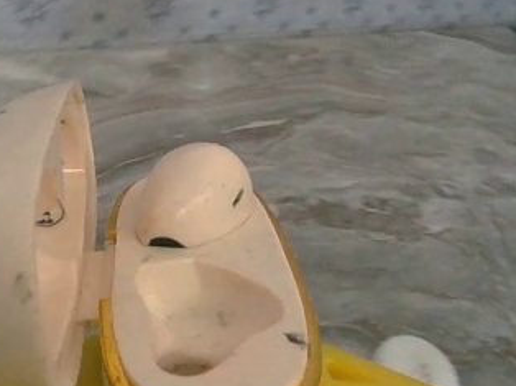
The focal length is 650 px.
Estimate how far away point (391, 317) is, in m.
0.404
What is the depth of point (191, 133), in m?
0.487
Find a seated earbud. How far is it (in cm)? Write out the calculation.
Pixel: (196, 197)
Opposite edges: (142, 195), (252, 195)
Size in the image = 252 - 142 = 110 px
Physical size ~ 1.4 cm
Depth = focal length * physical size / size in the image = 650 * 1.4 / 110 = 8.3 cm
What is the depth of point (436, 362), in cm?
36.2
